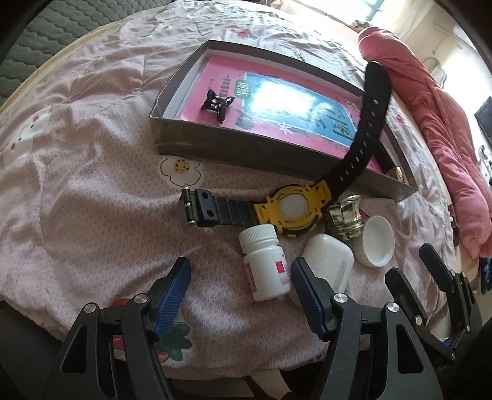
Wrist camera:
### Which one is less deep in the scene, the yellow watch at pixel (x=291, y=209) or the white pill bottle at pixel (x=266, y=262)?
the white pill bottle

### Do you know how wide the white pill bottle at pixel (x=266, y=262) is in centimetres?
2.6 centimeters

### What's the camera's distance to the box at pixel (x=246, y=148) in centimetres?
13.6 centimeters

